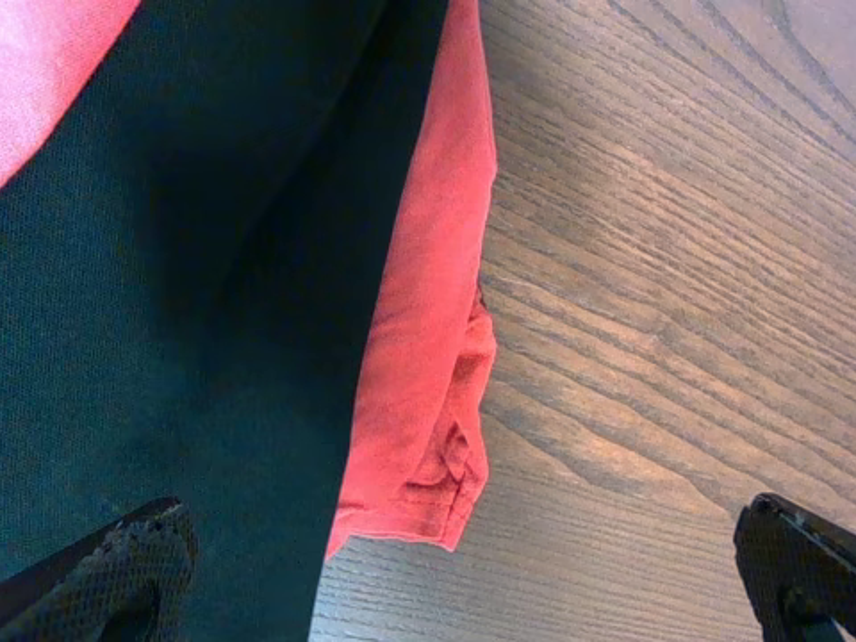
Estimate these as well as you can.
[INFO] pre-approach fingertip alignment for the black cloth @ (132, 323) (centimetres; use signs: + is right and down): [-9.3, -0.1]
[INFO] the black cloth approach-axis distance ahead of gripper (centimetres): 7.4
